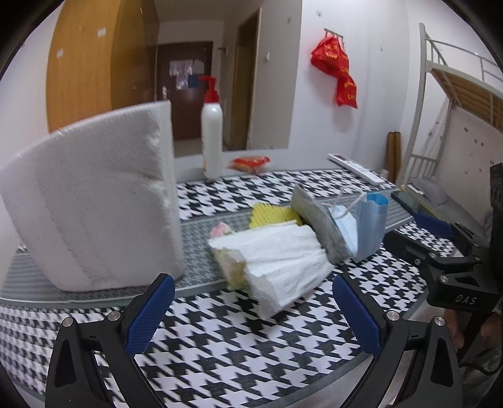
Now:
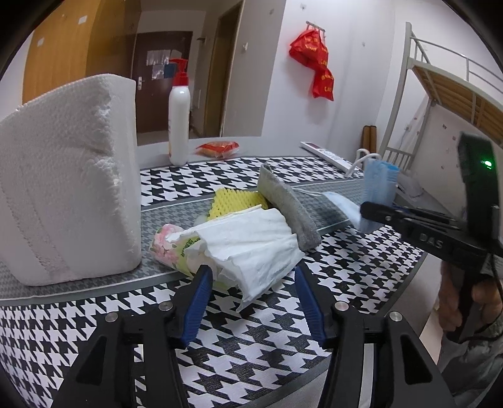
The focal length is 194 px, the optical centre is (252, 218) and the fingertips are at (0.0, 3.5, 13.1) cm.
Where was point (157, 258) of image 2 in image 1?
[199, 269]
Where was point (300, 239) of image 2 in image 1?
[330, 254]
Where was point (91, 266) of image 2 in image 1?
[136, 276]
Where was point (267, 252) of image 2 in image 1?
[295, 269]
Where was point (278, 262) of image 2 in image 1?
[307, 276]
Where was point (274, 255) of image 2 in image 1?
[302, 270]
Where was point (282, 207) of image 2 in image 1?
[314, 223]
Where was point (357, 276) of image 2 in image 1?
[380, 287]
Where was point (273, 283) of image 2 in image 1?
[303, 293]
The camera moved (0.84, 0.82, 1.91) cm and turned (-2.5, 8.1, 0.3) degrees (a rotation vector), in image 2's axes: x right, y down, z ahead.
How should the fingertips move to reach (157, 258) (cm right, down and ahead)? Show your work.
Match in image 1: (199, 269)
Lens distortion: too large to triangulate
Depth ~ 14.3 cm
Right of the camera ~ -7.8 cm
Down from the camera ~ 3.3 cm
From the fingertips = (right, down, depth) - fingertips = (-7.8, 3.3, 14.3) - (0.0, 3.5, 13.1) = (-7.8, -0.2, 1.2) cm
Would the fingertips close on that exact spot? no
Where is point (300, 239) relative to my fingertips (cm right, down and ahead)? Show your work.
Match in image 1: (330, 254)
Lens distortion: small
Corrected for the turn = (330, 254) rotated by (2.5, -8.1, -0.3) degrees = (299, 244)
Parallax in y = 244 - 239 = 5 px, too small to triangulate
Depth ~ 19.4 cm
Right of the camera = (x - centre x) * depth / focal length = (300 - 252) * 19.4 / 194 = 4.8 cm
Down from the camera = (y - centre y) * depth / focal length = (239 - 218) * 19.4 / 194 = 2.1 cm
From the fingertips = (right, down, depth) - fingertips = (4.8, 2.1, 19.4) - (0.0, 3.5, 13.1) = (4.8, -1.4, 6.3) cm
Would the fingertips close on that exact spot? no
